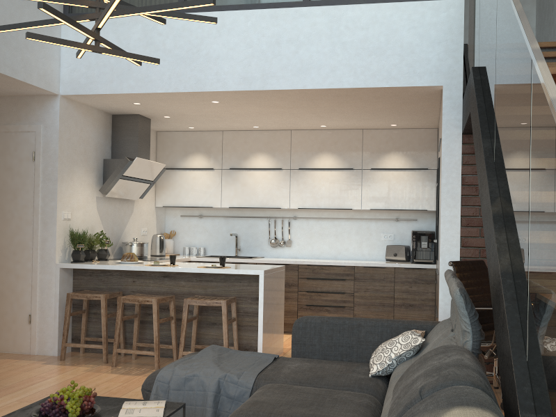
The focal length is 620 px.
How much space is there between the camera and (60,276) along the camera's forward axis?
5.77m

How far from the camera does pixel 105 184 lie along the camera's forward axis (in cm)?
640

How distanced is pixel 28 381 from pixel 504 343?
3.95 m

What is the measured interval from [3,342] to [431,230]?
4539 mm

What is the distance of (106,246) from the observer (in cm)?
632

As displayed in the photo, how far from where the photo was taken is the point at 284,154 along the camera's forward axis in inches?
293

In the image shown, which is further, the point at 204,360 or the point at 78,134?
the point at 78,134

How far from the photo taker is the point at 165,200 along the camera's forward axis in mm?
7771

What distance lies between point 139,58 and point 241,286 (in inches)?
117

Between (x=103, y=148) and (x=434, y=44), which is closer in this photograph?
(x=434, y=44)

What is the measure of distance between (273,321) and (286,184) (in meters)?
2.23

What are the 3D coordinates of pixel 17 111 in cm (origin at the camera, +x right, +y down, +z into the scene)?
(-243, -91, 591)

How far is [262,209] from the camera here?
7.65 m

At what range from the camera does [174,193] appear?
775 cm

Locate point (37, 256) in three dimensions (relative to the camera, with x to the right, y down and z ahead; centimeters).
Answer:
(-221, 45, 580)

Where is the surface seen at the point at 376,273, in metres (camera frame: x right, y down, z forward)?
(1.10, 0.73, 6.85)

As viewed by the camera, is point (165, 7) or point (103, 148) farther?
point (103, 148)

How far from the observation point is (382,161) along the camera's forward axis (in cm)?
715

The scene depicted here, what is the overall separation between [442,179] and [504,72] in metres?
2.47

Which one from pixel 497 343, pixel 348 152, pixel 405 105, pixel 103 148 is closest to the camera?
pixel 497 343

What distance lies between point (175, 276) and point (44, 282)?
3.97 ft

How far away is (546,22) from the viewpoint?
7.88 m

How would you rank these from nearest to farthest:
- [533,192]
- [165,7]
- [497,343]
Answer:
[533,192] → [497,343] → [165,7]
